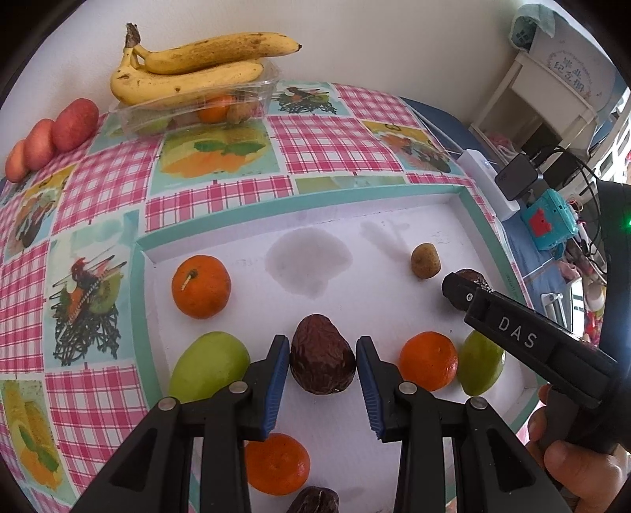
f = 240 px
Where along the depth axis is the spot at (348, 426), counting from the camera?
Answer:
approximately 12.9 cm
What is the true 3D distance from the spot at (348, 426) to the spot at (418, 476)?
Answer:
approximately 9.8 cm
The spot at (279, 146) is how far from the spot at (471, 131)?
Answer:
approximately 53.3 cm
Judging from the image, how far is the spot at (252, 427) from the spot at (228, 178)?
Answer:
approximately 18.0 cm
How far is the spot at (252, 427) from where the picture was taken?
Answer:
approximately 6.3 cm
What's the z-distance of the spot at (228, 178) from the camera?
Answer:
approximately 17.8 cm
